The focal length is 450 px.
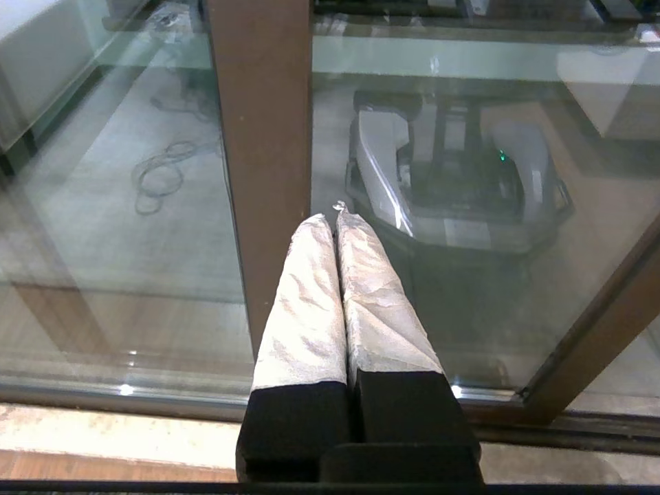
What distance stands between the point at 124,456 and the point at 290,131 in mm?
789

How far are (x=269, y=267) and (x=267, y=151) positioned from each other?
0.534ft

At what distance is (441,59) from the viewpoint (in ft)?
1.370

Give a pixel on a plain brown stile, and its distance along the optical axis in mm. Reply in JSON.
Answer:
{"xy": [264, 137], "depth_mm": 398}

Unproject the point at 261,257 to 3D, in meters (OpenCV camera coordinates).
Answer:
(-0.080, 0.011, 0.512)

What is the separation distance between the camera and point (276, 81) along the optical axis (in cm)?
36.1

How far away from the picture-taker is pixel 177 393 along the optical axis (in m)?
0.893

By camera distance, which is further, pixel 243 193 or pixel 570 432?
pixel 570 432

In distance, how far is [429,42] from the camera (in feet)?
1.329

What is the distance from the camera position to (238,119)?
0.383 metres

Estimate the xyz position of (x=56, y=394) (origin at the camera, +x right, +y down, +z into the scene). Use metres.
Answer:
(-0.581, 0.313, 0.897)

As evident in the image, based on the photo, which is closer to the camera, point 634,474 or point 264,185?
point 264,185

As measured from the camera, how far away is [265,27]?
1.088 ft

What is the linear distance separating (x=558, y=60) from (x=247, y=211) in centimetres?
32.3

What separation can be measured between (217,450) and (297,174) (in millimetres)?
684

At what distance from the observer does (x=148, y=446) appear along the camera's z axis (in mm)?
864

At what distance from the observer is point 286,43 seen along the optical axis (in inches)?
13.44

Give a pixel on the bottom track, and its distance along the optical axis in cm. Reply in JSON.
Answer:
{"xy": [57, 394], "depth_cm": 89.7}
